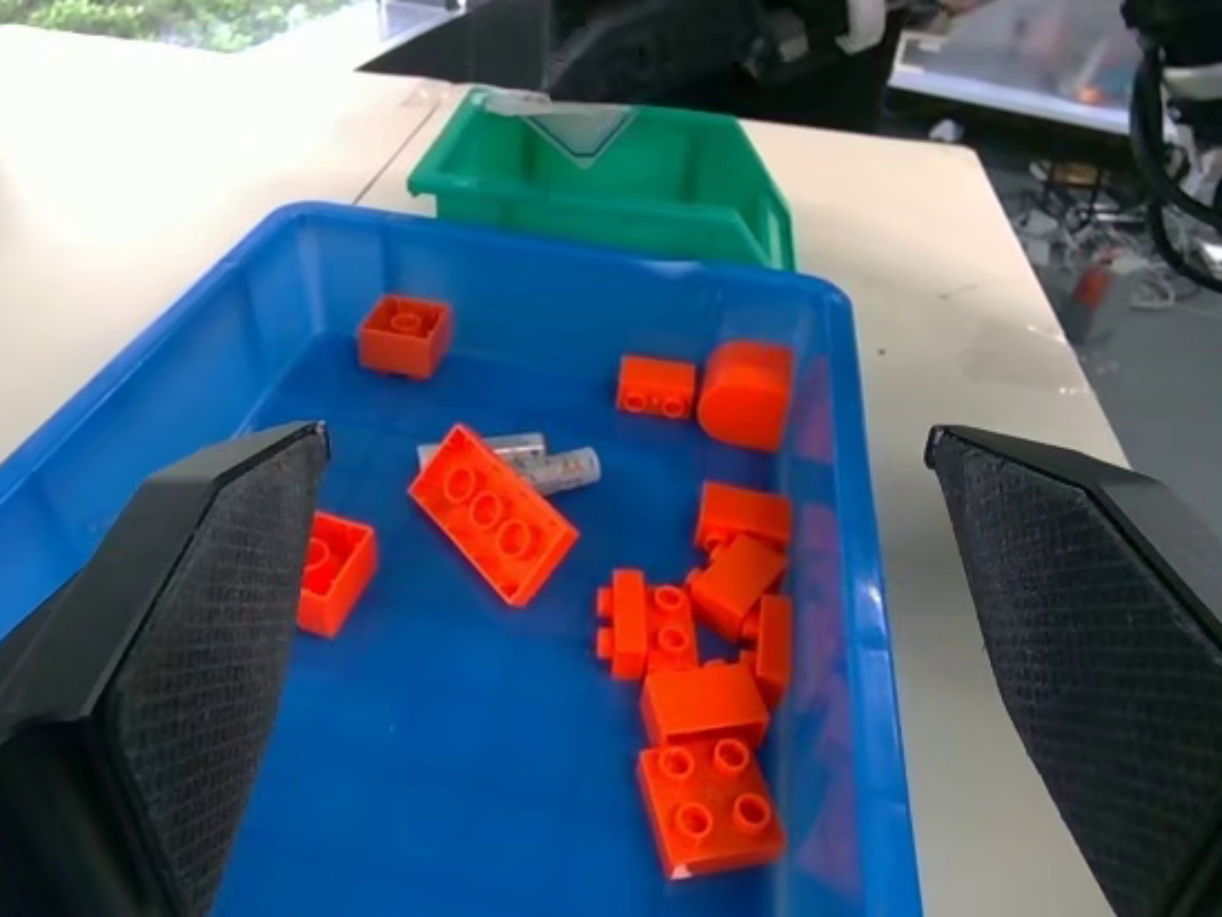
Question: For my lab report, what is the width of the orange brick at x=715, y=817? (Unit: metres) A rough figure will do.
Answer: 0.03

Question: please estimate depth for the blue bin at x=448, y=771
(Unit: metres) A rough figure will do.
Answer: 0.23

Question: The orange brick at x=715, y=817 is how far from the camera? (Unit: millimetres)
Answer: 214

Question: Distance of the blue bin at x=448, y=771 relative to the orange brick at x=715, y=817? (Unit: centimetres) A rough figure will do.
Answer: 7

